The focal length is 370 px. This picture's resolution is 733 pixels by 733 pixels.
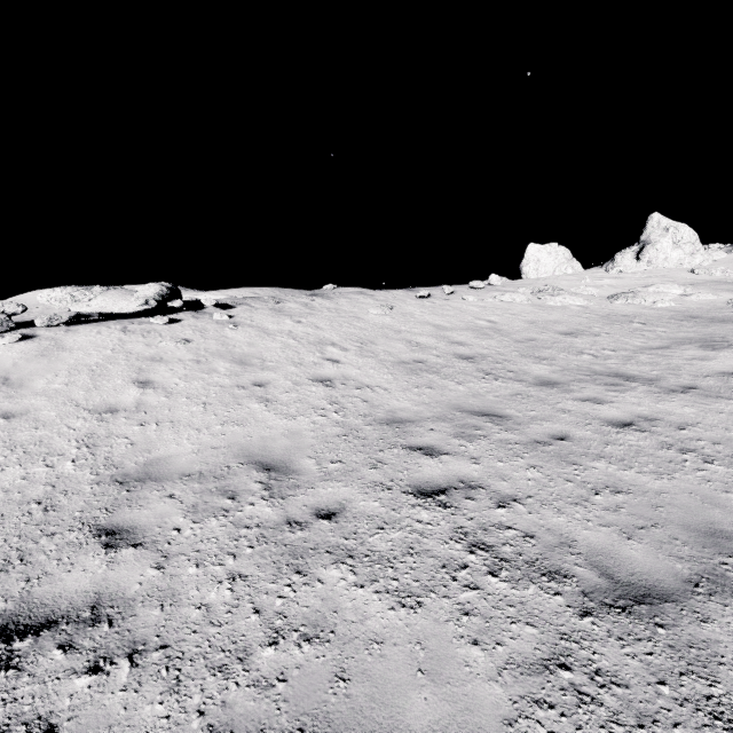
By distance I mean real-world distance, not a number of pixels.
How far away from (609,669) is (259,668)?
259cm

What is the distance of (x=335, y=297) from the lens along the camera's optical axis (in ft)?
52.3

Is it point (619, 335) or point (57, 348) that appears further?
point (619, 335)

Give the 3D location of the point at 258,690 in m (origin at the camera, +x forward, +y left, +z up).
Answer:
(2.65, 0.78, -2.34)

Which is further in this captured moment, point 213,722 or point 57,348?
point 57,348

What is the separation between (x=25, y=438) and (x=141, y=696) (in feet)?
16.4

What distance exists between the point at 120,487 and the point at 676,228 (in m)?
23.1

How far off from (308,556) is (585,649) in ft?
8.20

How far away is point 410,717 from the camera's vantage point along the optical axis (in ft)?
8.01

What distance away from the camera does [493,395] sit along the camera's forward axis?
8.05 m

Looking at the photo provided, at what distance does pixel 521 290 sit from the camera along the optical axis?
54.7 feet

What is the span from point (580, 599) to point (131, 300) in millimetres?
12552

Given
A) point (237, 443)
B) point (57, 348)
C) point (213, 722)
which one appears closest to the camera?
point (213, 722)

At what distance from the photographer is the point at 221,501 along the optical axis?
466cm

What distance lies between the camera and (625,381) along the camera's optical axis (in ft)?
27.5

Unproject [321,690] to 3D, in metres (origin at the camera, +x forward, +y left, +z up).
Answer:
(2.63, 0.32, -2.32)

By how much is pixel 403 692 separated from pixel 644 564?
8.79 feet

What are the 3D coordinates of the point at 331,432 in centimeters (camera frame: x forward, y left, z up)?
(642, 61, -115)

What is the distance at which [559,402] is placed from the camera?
24.7ft

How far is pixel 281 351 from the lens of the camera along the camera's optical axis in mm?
9609

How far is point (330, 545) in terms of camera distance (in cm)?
393

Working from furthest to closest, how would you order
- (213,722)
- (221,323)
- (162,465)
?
1. (221,323)
2. (162,465)
3. (213,722)

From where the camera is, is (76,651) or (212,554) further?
(212,554)
